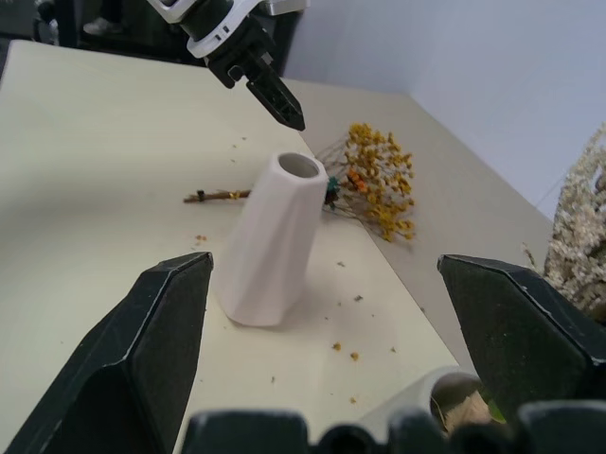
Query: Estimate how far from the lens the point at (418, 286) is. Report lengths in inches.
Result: 16.8 inches
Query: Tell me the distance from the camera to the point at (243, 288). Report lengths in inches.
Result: 11.6 inches
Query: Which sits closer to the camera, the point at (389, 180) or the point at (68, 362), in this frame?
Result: The point at (68, 362)
